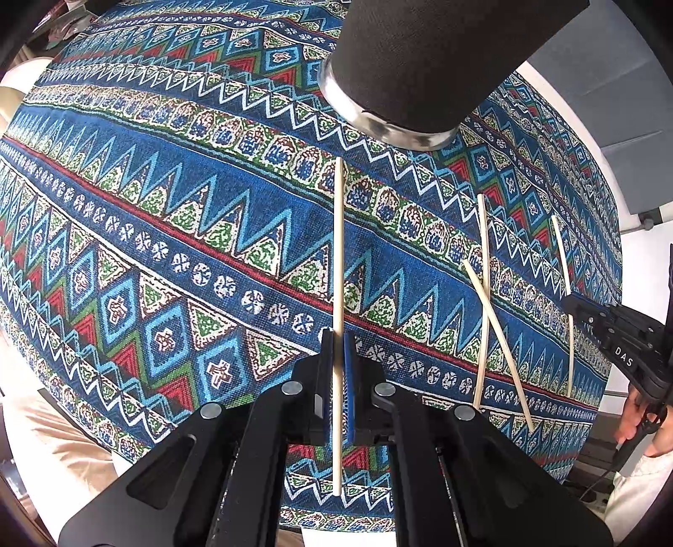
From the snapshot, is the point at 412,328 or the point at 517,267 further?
the point at 517,267

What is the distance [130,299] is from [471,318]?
0.21 metres

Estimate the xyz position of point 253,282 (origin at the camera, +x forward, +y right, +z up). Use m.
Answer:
(0.128, -0.042, -0.004)

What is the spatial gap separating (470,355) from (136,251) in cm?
21.9

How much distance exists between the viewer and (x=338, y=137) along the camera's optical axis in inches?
5.86

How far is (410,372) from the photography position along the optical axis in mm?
143

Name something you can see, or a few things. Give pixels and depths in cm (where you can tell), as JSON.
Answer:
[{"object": "pale wooden chopstick", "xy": [337, 253], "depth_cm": 13.2}, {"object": "round white table", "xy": [606, 168]}]

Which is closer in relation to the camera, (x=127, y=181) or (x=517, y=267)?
(x=127, y=181)

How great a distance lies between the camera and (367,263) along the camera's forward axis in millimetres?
143

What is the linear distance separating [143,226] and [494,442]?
182mm

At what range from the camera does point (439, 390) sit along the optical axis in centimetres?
14.6

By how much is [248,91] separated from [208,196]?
0.274 ft

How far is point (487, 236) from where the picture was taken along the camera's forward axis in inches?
6.45

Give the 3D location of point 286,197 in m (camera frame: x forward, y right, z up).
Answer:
(0.138, -0.027, 0.043)

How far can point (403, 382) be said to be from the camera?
0.14m

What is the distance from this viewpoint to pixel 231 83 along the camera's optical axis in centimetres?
13.7

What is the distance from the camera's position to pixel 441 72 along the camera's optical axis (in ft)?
0.31

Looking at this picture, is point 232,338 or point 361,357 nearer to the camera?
point 361,357
